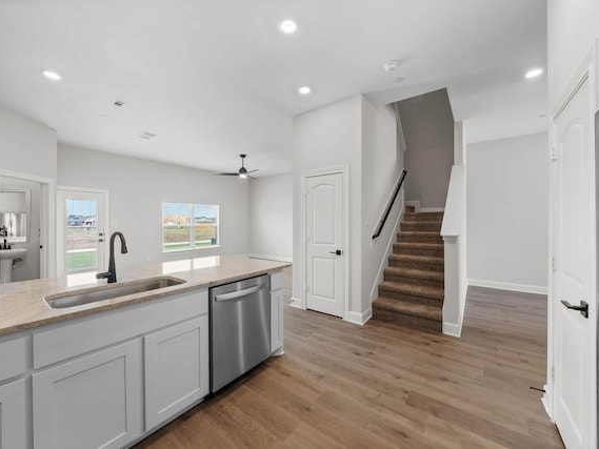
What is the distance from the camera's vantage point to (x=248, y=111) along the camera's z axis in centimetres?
386

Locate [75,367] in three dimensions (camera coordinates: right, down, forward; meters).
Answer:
(-1.09, 0.70, 1.25)

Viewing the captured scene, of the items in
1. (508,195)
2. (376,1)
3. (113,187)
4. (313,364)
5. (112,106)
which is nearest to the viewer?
(376,1)

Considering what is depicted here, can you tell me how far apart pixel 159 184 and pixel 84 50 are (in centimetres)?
477

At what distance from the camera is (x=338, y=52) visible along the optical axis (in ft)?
8.18

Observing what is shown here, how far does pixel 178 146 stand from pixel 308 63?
3.95 m

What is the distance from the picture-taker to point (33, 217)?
4797 mm

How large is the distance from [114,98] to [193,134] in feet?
4.75

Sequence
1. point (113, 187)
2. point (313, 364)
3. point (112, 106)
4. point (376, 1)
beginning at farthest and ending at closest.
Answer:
point (113, 187) > point (112, 106) > point (313, 364) > point (376, 1)

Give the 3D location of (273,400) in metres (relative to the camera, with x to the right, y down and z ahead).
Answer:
(-0.20, 1.33, 1.92)

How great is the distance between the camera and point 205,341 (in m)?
1.83

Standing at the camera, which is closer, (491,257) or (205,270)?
(205,270)

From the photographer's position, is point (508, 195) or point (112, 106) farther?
point (508, 195)

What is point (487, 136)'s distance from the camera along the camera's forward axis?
482 centimetres

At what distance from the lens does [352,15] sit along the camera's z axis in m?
2.05

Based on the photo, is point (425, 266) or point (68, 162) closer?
point (425, 266)

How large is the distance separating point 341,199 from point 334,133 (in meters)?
0.95

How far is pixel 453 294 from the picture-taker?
296 cm

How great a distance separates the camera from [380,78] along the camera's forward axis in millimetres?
2952

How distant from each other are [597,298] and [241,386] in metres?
2.23

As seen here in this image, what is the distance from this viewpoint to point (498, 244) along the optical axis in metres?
4.91

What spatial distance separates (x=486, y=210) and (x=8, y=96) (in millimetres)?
7833

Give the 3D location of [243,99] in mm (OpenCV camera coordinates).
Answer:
(-756, -1705, 3450)
